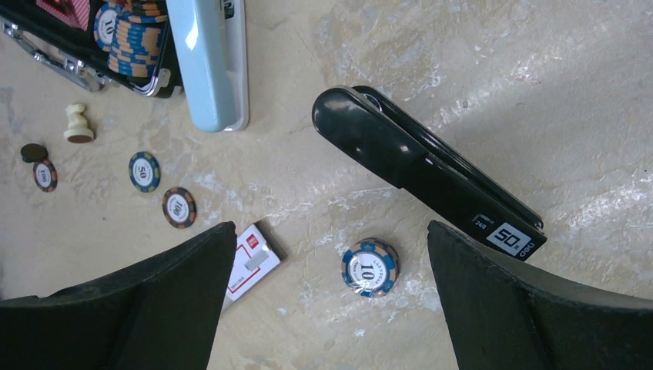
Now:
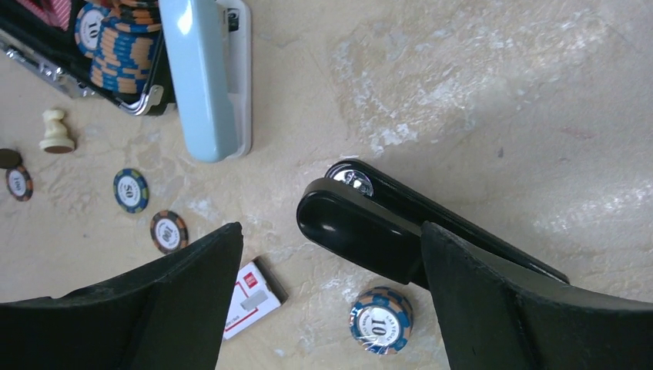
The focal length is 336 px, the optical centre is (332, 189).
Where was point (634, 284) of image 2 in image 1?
[589, 212]
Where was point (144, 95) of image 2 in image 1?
[154, 77]
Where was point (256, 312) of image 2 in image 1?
[259, 271]
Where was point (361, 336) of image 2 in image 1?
[352, 282]
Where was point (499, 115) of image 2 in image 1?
[461, 70]
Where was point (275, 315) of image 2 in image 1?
[276, 275]
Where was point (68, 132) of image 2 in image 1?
[88, 124]
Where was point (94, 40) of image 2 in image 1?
[110, 35]
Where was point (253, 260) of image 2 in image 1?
[255, 224]
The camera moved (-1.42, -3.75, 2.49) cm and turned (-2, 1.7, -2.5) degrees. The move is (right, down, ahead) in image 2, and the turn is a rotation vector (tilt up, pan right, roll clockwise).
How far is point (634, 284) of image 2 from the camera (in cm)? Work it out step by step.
Same point in image 1: (589, 212)
Lens distortion: small
Corrected for the turn = (589, 212) rotated by (2, -1.7, 2.5) degrees = (572, 211)
Shift in y = 211 - 284 = -73 px
Pixels from centre = 211 - 189 = 22 px
Depth = (focal length * move down - pixels from centre * move ahead) / shift = (336 * (-3.75) - 22 * 2.49) / (-73) = (-1260 - 54.78) / (-73) = -1314.78 / (-73) = 18.0 cm
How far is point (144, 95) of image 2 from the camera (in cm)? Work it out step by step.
Same point in image 1: (154, 77)
Lens distortion: small
Corrected for the turn = (154, 77) rotated by (2, -1.7, 2.5) degrees = (144, 54)
Shift in y = 54 - 95 = -41 px
Pixels from centre = 54 - 189 = -135 px
Depth = (focal length * move down - pixels from centre * move ahead) / shift = (336 * (-3.75) - (-135) * 2.49) / (-41) = (-1260 - (-336.15)) / (-41) = -923.85 / (-41) = 22.5 cm
